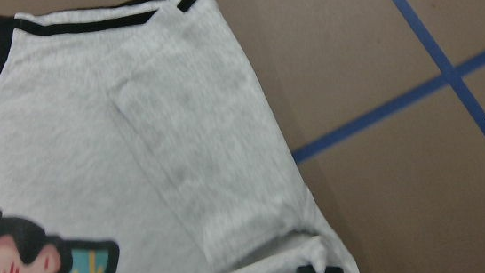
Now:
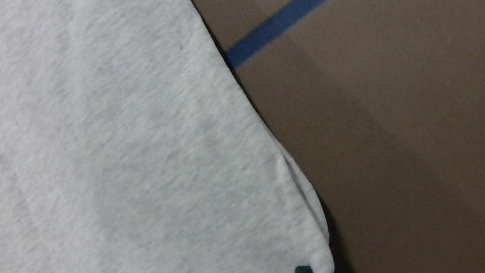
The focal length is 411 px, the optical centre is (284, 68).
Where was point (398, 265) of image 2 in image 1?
out of view
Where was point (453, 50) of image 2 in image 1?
[446, 166]
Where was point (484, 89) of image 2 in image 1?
[462, 193]
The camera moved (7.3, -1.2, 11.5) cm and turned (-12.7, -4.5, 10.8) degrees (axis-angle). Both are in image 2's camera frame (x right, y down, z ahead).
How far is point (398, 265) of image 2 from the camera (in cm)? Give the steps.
In image 1: out of view, so can't triangulate
Estimated depth ≈ 16.8 cm
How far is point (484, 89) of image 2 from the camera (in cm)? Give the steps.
In image 1: (462, 193)
Lens distortion: small
Corrected for the turn = (462, 193) rotated by (12.7, 4.5, -10.8) degrees = (507, 63)
Disparity in y = 63 − 89 = -26 px
Pixels from centre = 63 − 68 = -5 px
Depth = (focal length × move down − pixels from centre × move ahead) / disparity = (411 × (-1.2) − (-5) × 11.5) / (-26) = (-493.2 − (-57.5)) / (-26) = -435.7 / (-26) = 16.8 cm
